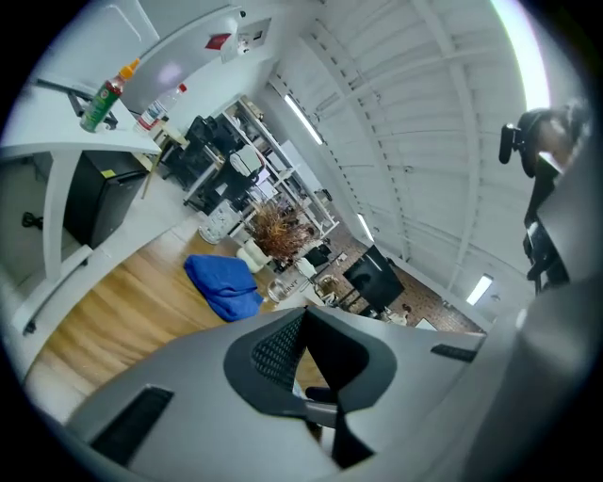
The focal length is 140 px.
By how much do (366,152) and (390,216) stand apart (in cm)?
168.4

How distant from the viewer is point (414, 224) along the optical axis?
2607 mm

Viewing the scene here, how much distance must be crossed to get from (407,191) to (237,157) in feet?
9.073

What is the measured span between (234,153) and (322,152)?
2.541 meters

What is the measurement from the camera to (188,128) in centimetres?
146.8

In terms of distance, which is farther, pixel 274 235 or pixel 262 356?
pixel 274 235

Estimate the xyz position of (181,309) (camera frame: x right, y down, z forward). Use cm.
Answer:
(-18.1, 10.6, 16.1)

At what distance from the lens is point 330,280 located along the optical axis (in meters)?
4.364

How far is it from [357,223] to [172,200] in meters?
4.697

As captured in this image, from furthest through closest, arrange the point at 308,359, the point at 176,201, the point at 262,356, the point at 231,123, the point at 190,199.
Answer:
the point at 231,123
the point at 190,199
the point at 176,201
the point at 308,359
the point at 262,356

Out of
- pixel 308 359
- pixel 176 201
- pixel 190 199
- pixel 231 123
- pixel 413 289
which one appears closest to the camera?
pixel 308 359

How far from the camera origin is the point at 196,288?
21.4 centimetres

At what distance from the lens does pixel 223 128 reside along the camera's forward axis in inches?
88.66

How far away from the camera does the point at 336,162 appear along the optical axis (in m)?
3.396

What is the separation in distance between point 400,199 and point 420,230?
817 millimetres

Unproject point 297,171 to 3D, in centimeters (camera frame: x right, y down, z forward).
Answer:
(-13.0, -161.4, 322.5)

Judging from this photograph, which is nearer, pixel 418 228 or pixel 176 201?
pixel 176 201

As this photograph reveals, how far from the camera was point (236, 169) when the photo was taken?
4.683 ft

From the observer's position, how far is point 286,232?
1.254ft

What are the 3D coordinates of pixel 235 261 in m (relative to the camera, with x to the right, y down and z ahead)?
(-0.157, 0.052, 0.310)

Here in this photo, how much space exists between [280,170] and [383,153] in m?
2.216

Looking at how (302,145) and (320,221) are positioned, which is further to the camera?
(320,221)

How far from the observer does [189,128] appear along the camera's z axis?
1.442m
